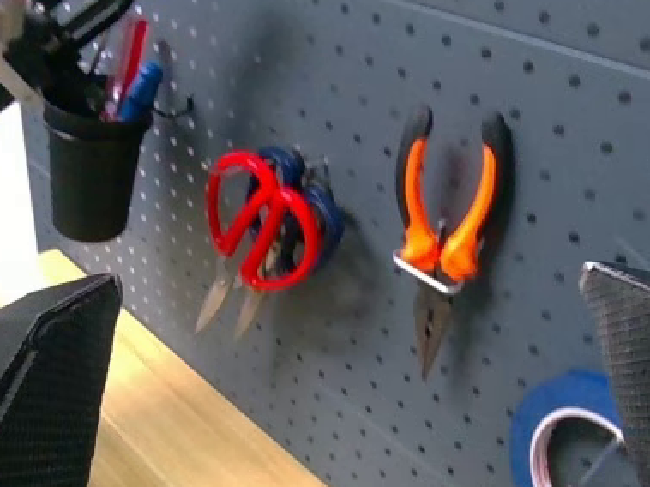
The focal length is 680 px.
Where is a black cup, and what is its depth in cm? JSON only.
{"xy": [91, 153], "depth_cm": 48.2}
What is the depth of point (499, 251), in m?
0.370
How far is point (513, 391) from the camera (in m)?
0.393
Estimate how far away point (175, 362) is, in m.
0.676
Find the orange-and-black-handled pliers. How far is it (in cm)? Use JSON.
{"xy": [443, 261], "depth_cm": 36.8}
